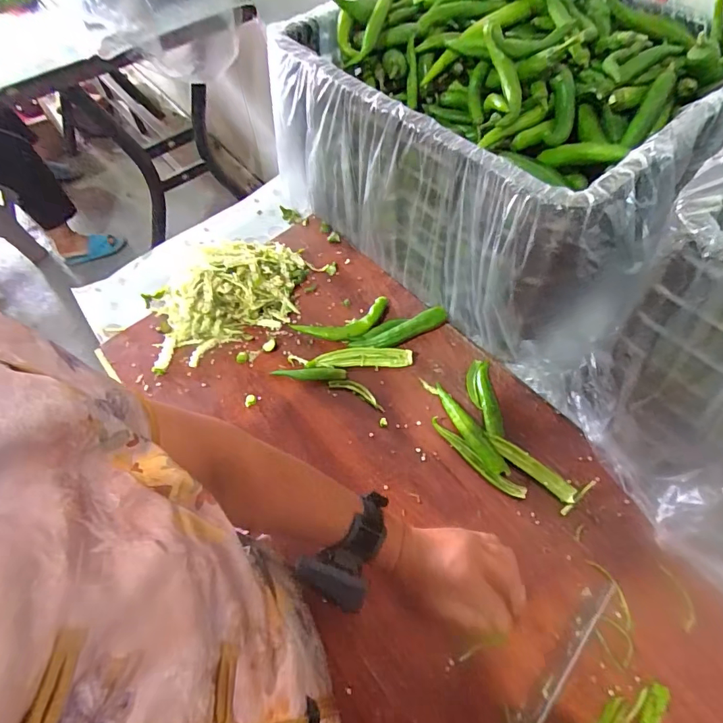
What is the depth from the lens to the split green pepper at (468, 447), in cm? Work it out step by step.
Edge pixels: (421, 383), (526, 492)
Real size across the line of sight ≈ 17.8 cm
Size in the image = √((526 − 421)² + (492 − 383)²) = 151 px
Focal length ≈ 450 px
Distance = focal length × real size ÷ size in the image = 450 × 17.8 ÷ 151 = 53.0 cm
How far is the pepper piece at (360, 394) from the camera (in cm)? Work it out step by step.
Edge pixels: (328, 383), (383, 409)
Real size across the line of sight ≈ 7.7 cm
Size in the image = √((383 − 328)² + (409 − 383)²) = 61 px
Distance = focal length × real size ÷ size in the image = 450 × 7.7 ÷ 61 = 56.8 cm
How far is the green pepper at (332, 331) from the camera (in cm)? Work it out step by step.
Edge pixels: (290, 328), (387, 299)
Real size across the line of sight ≈ 13.9 cm
Size in the image = √((387 − 290)² + (328 − 299)²) = 101 px
Distance = focal length × real size ÷ size in the image = 450 × 13.9 ÷ 101 = 61.9 cm
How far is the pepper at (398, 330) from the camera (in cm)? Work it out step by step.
Edge pixels: (351, 347), (444, 309)
Real size across the line of sight ≈ 13.4 cm
Size in the image = √((444 − 351)² + (347 − 309)²) = 100 px
Distance = focal length × real size ÷ size in the image = 450 × 13.4 ÷ 100 = 60.3 cm
